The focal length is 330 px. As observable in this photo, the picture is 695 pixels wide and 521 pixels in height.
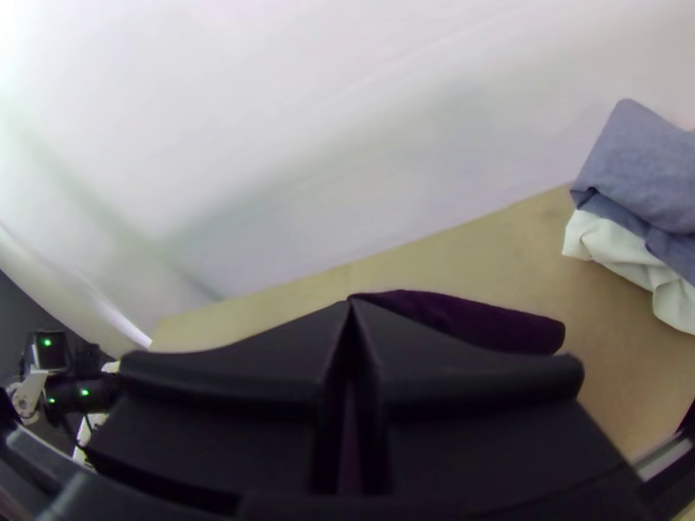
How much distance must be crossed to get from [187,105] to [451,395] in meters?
0.503

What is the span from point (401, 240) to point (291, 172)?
22.0 cm

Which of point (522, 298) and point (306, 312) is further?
point (306, 312)

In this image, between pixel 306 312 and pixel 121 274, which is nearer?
pixel 306 312

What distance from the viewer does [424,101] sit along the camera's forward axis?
37.8 centimetres

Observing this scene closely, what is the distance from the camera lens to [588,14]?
9.38 inches

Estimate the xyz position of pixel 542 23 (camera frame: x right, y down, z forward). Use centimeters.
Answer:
(23.4, -27.5, 26.7)

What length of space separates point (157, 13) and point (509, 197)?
1.910ft

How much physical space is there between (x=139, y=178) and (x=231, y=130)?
237 millimetres

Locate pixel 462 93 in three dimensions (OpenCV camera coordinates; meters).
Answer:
(0.147, -0.208, 0.362)

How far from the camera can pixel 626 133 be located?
0.203 metres

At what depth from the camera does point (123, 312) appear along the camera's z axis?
92.6cm

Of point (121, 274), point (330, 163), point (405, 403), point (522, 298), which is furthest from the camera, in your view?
point (121, 274)

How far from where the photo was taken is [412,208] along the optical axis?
1.686ft

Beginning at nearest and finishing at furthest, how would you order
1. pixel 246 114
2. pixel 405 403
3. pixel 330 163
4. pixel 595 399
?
pixel 405 403
pixel 595 399
pixel 246 114
pixel 330 163

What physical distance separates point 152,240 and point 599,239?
775mm

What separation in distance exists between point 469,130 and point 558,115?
136 millimetres

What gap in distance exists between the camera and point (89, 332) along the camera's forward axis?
3.746 ft

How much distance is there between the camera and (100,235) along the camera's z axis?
64.8 cm

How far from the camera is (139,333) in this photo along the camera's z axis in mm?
1033

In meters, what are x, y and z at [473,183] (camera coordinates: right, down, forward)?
(0.189, -0.112, 0.463)

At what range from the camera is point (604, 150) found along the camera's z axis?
215 mm

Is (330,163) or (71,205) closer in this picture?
(330,163)
